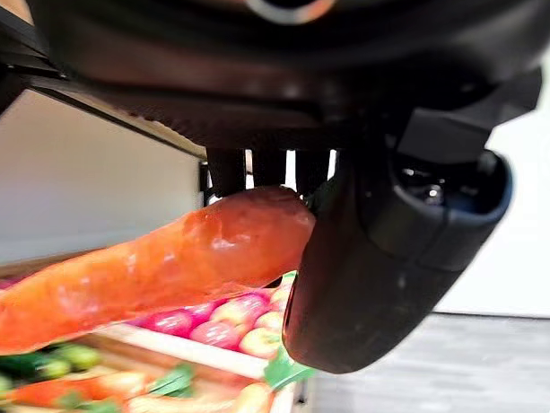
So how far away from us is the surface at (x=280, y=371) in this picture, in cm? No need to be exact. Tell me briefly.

Looks like 32 centimetres.

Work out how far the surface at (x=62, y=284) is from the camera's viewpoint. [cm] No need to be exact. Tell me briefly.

About 10 centimetres from the camera.

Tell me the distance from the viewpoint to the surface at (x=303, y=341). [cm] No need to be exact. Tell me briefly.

Around 9 centimetres.

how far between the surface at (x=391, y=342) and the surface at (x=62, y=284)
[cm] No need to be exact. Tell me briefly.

Best guess: 11 centimetres.

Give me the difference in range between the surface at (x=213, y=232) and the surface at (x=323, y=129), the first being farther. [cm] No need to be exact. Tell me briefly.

by 3 centimetres

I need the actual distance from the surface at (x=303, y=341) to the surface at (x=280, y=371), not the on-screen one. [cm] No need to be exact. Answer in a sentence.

I get 27 centimetres.

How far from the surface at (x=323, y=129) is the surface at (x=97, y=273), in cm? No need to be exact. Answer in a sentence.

I get 9 centimetres.

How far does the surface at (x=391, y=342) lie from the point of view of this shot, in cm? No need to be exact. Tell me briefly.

Estimated at 7 centimetres.

